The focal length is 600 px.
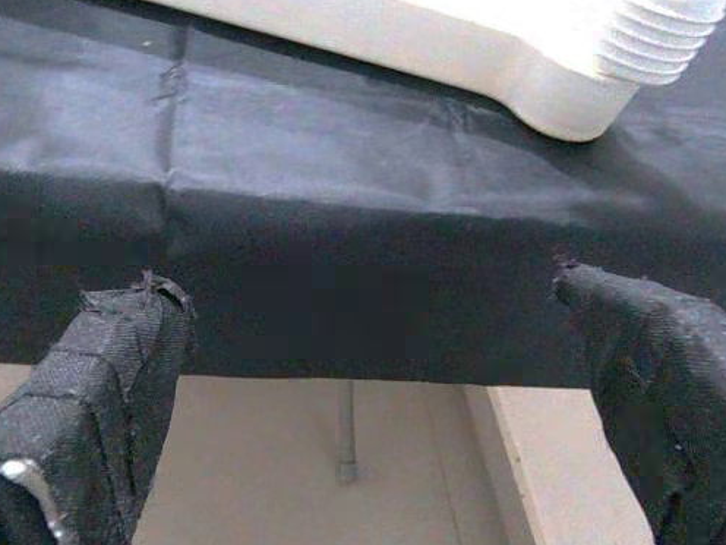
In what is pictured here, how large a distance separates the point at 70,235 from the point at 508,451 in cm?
77.0

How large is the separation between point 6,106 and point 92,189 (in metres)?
0.050

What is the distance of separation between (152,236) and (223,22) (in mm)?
120

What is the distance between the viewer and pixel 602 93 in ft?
0.834

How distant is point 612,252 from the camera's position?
0.254 m

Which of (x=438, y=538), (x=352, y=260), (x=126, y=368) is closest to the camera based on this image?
(x=126, y=368)

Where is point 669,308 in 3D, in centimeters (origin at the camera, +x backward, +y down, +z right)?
(-8.1, 0.5, 4.1)

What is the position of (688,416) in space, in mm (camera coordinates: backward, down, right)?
(-74, 18, 40)

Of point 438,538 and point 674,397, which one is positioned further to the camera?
point 438,538

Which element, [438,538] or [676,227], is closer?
[676,227]

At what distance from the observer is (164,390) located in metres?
0.085

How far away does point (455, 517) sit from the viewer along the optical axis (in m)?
0.887

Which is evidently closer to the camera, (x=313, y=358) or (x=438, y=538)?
(x=313, y=358)

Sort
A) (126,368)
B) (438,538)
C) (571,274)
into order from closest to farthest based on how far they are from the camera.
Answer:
(126,368), (571,274), (438,538)

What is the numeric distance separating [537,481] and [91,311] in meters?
0.828

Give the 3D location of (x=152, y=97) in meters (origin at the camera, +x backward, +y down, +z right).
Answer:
(-0.233, -0.071, -0.086)

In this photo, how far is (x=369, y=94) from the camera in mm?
267

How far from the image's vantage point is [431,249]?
0.233 meters

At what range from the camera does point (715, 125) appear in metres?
0.321

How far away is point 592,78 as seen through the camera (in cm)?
25.1

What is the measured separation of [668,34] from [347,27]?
0.132 metres

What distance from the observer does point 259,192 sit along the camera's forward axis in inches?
8.52

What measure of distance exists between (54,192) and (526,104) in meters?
0.204
